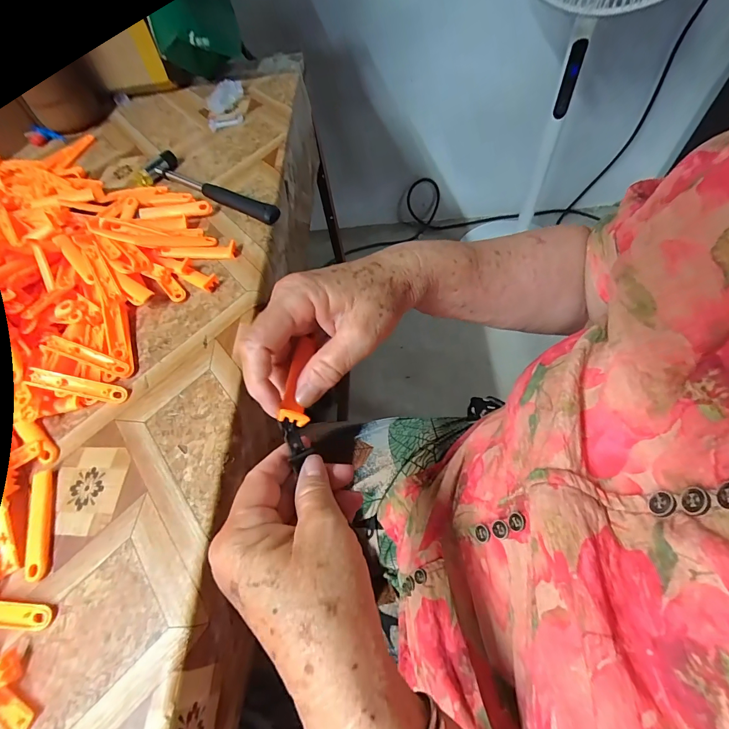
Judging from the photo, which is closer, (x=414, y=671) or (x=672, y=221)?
(x=672, y=221)

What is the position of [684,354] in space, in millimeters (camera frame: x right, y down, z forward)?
(158, -5, 183)

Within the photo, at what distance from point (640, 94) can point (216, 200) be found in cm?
119.9

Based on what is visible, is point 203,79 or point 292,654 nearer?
point 292,654

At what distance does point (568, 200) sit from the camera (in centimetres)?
138.6

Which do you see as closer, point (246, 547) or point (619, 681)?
point (619, 681)

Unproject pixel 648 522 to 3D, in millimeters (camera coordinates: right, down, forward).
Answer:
(128, 71, 166)

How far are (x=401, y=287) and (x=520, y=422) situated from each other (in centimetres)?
12.5

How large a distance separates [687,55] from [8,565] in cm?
146.3

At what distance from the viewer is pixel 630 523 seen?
172mm

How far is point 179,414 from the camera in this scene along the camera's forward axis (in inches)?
11.86

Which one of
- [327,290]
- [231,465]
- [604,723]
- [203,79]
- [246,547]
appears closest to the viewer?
[604,723]

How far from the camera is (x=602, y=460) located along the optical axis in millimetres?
198

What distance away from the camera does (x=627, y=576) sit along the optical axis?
0.160m

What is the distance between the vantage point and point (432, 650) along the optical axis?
0.273 m

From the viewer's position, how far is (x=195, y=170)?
0.500 meters

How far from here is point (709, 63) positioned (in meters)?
0.856

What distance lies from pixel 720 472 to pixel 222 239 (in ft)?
1.450

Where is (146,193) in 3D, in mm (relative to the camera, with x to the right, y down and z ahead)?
(-268, -210, 454)

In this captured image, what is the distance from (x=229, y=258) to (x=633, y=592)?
40.6 centimetres

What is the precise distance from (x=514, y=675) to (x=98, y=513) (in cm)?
28.9

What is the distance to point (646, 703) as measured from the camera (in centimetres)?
13.0

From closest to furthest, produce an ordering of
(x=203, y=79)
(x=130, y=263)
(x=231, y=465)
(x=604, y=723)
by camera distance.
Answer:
(x=604, y=723)
(x=231, y=465)
(x=130, y=263)
(x=203, y=79)
